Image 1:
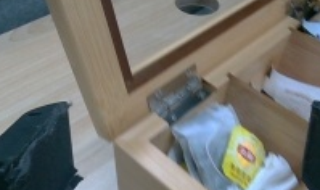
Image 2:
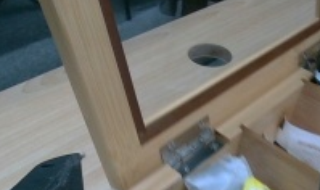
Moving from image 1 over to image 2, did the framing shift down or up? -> up
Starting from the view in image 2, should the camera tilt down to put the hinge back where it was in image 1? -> yes
